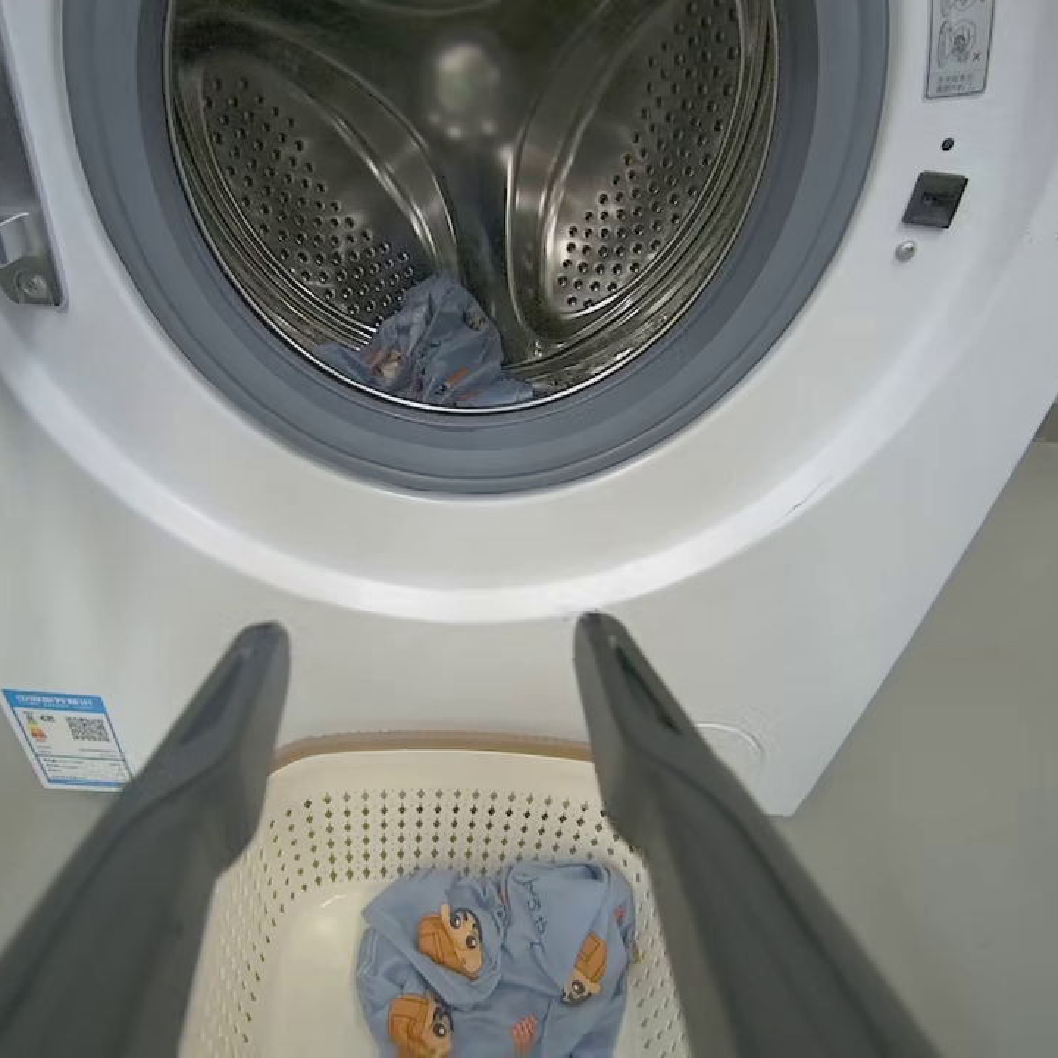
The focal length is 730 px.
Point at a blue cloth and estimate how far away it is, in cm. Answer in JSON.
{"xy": [522, 986], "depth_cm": 42.0}
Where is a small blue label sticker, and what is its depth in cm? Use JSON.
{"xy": [65, 725], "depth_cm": 47.5}
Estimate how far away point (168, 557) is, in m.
0.39
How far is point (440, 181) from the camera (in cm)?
59.1
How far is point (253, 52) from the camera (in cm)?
54.0
